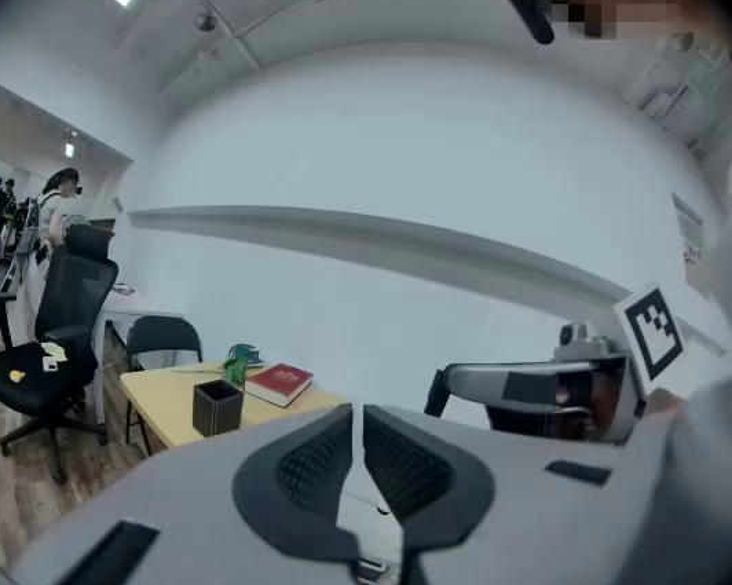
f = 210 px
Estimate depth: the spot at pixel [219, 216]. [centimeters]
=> Around 121.6cm.
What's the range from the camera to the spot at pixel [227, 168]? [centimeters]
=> Approximately 106.7cm.
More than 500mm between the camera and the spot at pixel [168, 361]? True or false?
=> true
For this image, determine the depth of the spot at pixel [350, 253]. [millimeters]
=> The depth is 947mm.
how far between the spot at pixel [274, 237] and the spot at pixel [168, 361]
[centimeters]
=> Around 122.2cm.
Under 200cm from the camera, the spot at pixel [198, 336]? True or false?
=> true
